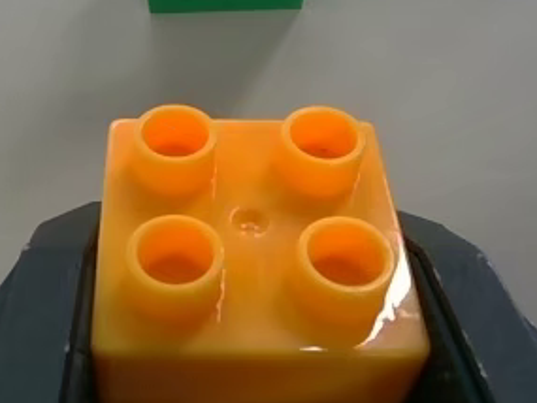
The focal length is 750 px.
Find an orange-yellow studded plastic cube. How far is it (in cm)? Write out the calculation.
Location: (260, 343)
Edge pixels: (95, 301), (419, 305)
Size in the image = sqrt((419 - 95)**2 + (305 - 301)**2) = 324 px
Real size ~ 3.1 cm
Distance from the camera = focal length * real size / size in the image = 750 * 3.1 / 324 = 7.2 cm
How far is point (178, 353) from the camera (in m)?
0.067
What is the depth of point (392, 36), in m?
0.141
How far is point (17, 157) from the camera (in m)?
0.135
